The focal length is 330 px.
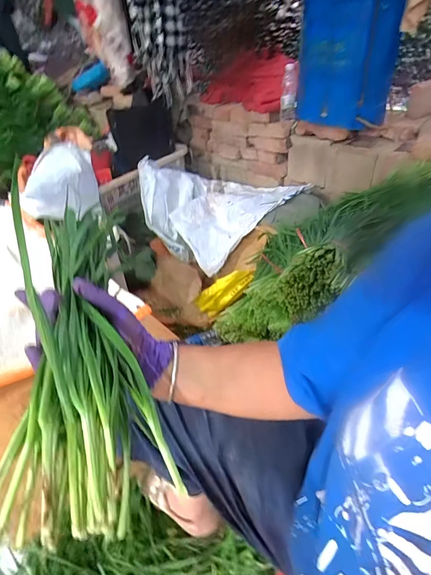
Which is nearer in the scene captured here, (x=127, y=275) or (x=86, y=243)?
(x=86, y=243)

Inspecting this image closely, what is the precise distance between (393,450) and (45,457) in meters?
0.237

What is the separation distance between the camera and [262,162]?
1.639 metres

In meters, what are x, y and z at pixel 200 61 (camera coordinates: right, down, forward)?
(-0.083, -1.297, 1.936)

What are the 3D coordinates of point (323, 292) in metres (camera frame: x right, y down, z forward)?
(0.216, 0.009, 0.662)

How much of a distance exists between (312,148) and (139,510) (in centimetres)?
141.2

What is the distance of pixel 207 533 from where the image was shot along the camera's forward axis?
2.266ft

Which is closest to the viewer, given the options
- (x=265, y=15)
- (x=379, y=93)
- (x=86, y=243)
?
(x=86, y=243)

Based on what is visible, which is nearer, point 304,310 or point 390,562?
point 390,562

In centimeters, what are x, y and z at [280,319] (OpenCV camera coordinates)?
(15.4, 7.4, 78.1)

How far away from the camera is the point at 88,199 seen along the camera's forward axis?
145.7 cm

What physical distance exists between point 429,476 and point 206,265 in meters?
1.191

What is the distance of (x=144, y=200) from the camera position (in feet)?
4.741

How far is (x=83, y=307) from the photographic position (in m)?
0.327

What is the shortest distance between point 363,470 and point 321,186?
1404 millimetres

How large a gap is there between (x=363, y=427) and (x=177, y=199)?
55.81 inches

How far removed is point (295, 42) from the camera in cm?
168.3

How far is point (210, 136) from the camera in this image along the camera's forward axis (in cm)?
178.8

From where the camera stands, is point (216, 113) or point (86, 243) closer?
point (86, 243)

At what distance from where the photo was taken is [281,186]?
1.585m

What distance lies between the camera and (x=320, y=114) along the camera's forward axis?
135.6cm

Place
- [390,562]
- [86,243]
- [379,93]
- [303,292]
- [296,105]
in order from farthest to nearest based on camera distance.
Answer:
[296,105], [379,93], [303,292], [86,243], [390,562]

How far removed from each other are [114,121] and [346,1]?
3.208 feet
